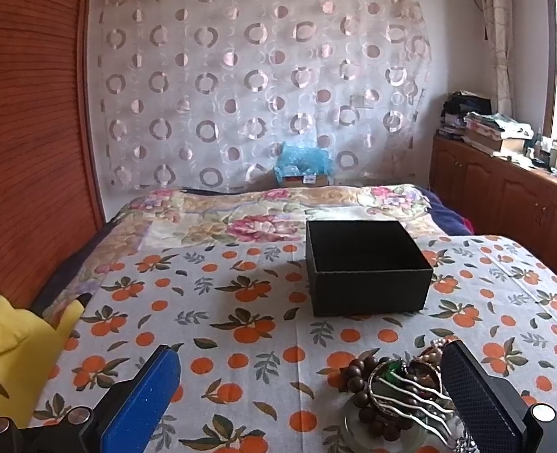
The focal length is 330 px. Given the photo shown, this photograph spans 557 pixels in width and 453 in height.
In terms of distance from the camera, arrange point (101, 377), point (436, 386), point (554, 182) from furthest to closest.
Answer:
point (554, 182) > point (101, 377) > point (436, 386)

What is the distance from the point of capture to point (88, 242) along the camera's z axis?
42.54 inches

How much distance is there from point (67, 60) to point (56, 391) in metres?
1.163

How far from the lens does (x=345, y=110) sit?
6.793 feet

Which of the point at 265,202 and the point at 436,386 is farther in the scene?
the point at 265,202

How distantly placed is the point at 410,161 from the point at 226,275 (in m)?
2.131

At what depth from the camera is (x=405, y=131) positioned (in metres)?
2.097

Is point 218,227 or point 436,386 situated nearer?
point 436,386

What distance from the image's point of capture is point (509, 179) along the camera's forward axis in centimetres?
141.3

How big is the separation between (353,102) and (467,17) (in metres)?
1.197

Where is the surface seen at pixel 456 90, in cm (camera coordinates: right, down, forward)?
(129.0, -104.8, 201.0)

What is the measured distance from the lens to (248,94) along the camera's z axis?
78.10 inches

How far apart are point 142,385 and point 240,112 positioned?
211.0 centimetres

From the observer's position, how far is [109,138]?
6.519 feet

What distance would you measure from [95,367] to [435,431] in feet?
1.028

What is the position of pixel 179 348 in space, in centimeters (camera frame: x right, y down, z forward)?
(-10.0, 11.8, 29.5)

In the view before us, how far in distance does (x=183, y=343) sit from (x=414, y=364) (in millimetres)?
221

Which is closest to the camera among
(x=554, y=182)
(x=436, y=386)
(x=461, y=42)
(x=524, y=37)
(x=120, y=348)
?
(x=436, y=386)

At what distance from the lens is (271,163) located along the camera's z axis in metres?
2.194

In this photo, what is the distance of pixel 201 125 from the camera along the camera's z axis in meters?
2.033

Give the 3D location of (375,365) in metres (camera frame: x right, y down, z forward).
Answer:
(0.083, 0.120, 0.254)

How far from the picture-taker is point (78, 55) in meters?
0.947

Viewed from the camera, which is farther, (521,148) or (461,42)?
(461,42)
